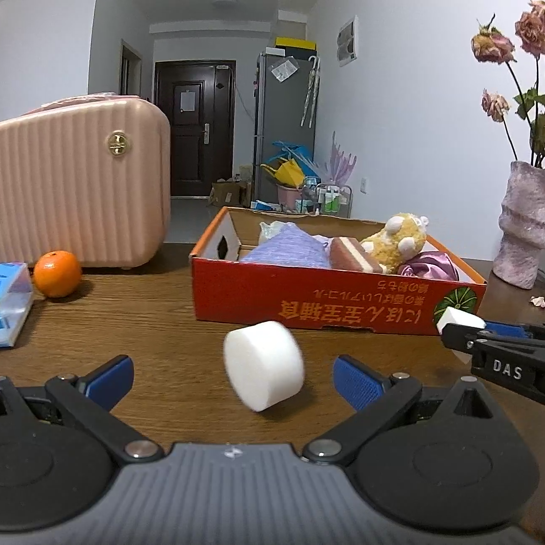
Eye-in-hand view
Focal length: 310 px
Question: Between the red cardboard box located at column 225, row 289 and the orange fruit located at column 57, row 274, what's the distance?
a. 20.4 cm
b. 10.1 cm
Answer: a

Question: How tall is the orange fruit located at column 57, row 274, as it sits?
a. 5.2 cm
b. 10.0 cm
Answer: a

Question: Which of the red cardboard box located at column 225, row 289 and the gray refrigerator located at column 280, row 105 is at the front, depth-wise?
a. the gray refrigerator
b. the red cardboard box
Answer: b

